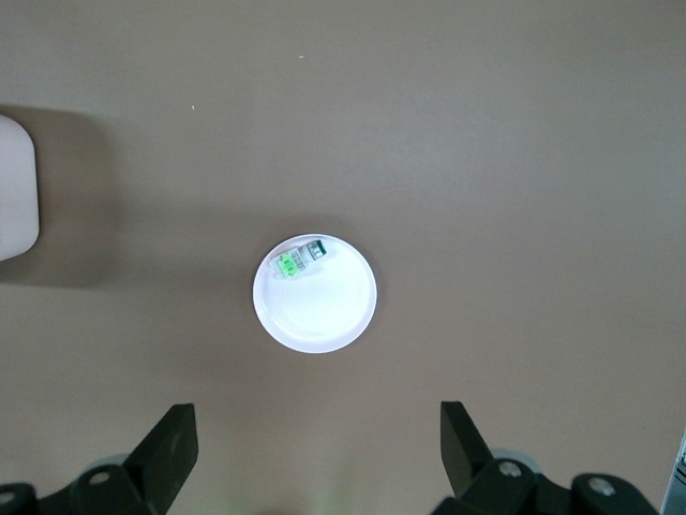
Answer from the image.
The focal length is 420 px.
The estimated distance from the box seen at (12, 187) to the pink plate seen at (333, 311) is 461 millimeters.
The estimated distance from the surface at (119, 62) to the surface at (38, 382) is 511 millimeters.
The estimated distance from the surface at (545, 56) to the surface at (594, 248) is 293 millimeters.
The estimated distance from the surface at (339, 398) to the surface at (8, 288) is 540 millimeters.
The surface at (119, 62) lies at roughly 569 millimeters from the camera.
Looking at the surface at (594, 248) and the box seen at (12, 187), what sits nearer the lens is the box seen at (12, 187).
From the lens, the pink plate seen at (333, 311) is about 641 millimeters away.
